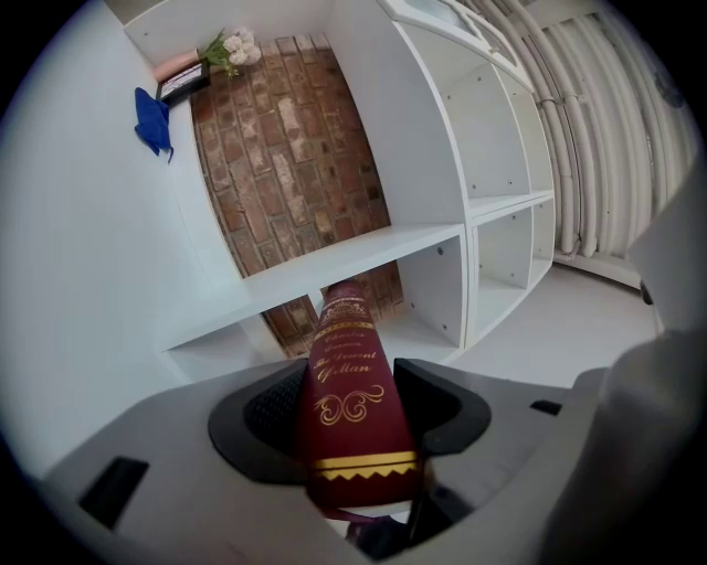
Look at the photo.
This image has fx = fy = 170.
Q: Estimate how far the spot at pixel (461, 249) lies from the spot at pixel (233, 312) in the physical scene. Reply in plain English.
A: Taking depth into account, the spot at pixel (233, 312) and the spot at pixel (461, 249) are 32.4 cm apart.
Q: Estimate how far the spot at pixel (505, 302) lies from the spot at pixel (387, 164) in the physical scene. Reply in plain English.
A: Taking depth into account, the spot at pixel (387, 164) and the spot at pixel (505, 302) are 48.3 cm apart.
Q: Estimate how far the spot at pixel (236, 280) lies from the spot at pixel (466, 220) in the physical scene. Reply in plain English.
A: Taking depth into account, the spot at pixel (466, 220) and the spot at pixel (236, 280) are 47.3 cm apart.
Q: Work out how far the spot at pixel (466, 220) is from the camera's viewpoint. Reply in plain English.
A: From the lens, the spot at pixel (466, 220) is about 22.1 cm away.
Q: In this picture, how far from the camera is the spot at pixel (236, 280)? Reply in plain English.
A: The depth of the spot at pixel (236, 280) is 34.4 cm.
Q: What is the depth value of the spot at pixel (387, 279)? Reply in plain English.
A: The distance from the camera to the spot at pixel (387, 279) is 57.0 cm.
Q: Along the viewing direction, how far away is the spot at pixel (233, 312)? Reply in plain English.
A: The spot at pixel (233, 312) appears at a camera distance of 16.1 cm.
